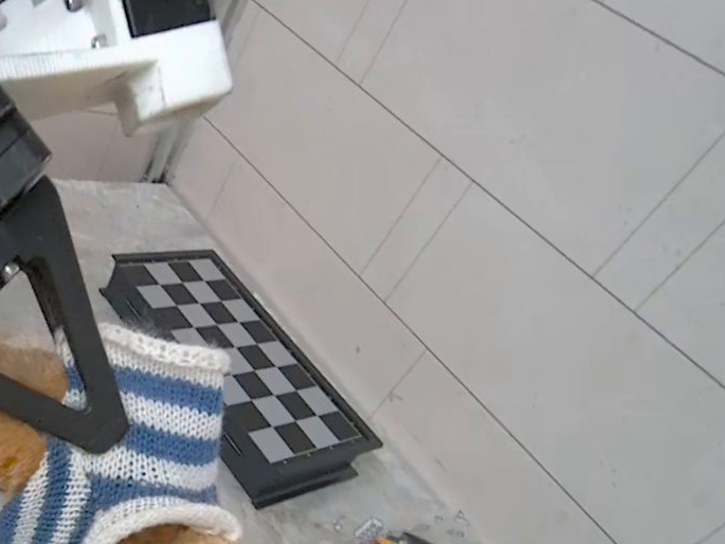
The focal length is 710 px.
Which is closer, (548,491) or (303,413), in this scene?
(303,413)

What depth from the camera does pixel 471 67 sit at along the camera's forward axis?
714 millimetres

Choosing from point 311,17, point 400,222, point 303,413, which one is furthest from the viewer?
point 311,17

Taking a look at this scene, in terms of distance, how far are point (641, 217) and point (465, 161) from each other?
5.57 inches

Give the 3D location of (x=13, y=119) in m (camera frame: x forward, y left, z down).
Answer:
(0.175, 0.086, -0.039)

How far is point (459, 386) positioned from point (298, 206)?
0.807 feet

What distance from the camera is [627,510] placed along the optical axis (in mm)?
626

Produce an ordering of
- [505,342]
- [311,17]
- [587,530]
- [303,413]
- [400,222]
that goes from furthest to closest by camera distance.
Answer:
[311,17]
[400,222]
[505,342]
[587,530]
[303,413]

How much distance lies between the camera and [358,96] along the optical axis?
776 millimetres

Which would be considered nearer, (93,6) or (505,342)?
(93,6)

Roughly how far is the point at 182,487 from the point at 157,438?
0.018m

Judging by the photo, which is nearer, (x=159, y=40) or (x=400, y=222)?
(x=159, y=40)

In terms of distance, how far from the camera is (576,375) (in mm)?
652

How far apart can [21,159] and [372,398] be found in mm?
602

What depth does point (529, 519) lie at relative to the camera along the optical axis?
662 mm

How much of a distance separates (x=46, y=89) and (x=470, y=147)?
0.531 metres

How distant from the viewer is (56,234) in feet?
0.650

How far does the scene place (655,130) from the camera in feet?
2.089

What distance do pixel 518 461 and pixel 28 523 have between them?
1.723 feet

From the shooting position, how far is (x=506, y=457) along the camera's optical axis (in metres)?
0.677

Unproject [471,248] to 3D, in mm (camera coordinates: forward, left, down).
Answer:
(703, -82, -13)

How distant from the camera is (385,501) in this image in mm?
630

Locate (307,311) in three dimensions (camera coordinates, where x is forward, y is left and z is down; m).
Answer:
(0.802, 0.058, 0.039)
